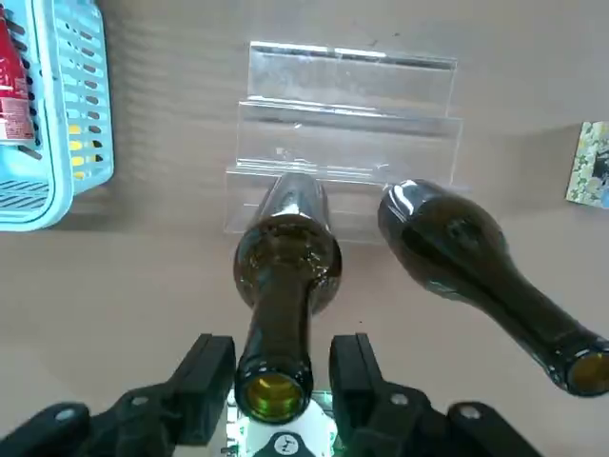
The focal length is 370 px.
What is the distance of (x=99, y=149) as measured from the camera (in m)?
0.514

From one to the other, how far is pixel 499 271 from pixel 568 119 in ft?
1.511

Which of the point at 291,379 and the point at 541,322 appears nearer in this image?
the point at 291,379

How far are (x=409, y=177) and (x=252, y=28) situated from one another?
31.7 cm

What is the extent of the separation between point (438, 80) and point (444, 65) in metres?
0.022

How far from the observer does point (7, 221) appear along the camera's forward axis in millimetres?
407

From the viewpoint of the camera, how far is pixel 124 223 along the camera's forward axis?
59.0cm

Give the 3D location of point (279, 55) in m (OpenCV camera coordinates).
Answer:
(-0.040, -0.254, 0.526)

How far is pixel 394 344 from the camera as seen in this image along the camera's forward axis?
0.650 m

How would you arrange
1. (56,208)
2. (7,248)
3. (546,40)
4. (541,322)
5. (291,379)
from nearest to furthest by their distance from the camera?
1. (291,379)
2. (541,322)
3. (56,208)
4. (546,40)
5. (7,248)

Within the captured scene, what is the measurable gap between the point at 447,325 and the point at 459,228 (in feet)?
1.339

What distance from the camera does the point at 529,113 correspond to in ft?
1.799

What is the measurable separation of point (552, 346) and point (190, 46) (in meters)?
0.553

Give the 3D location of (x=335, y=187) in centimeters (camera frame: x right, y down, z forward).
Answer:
(4.4, -7.1, 57.7)

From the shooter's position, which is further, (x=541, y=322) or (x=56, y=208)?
(x=56, y=208)

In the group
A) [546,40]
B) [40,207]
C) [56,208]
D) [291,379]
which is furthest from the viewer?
[546,40]

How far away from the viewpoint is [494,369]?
26.18 inches

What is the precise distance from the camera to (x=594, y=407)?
2.250 feet

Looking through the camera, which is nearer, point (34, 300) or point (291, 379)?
point (291, 379)

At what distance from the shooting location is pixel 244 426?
2.124 feet

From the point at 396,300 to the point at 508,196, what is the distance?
24.5cm

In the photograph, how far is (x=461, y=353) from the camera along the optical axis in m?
0.656

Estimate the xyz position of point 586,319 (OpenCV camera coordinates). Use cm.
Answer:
(48.8, 15.2, 63.8)
